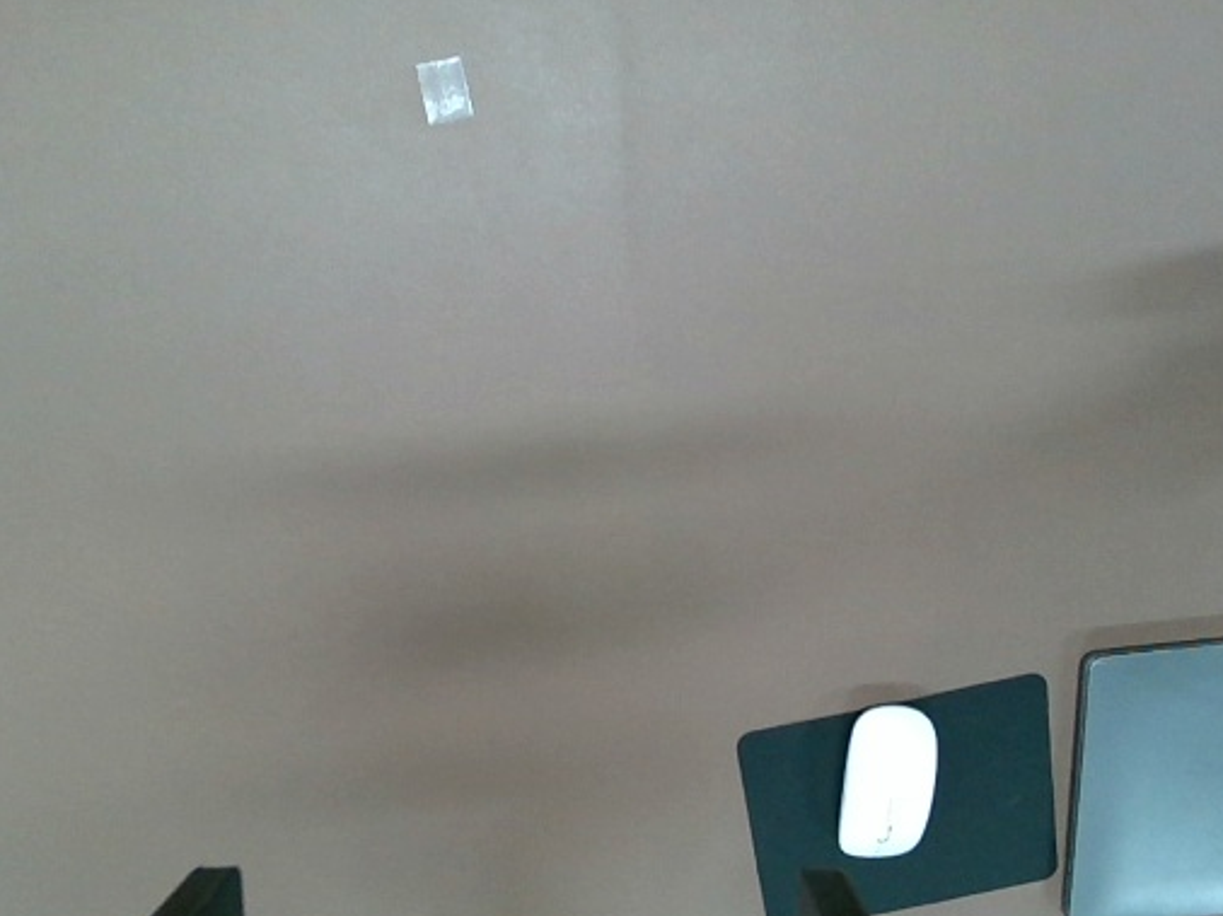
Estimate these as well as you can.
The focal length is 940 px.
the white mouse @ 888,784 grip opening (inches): 2
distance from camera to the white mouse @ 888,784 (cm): 61
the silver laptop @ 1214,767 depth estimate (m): 0.63
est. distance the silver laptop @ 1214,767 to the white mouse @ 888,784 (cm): 23
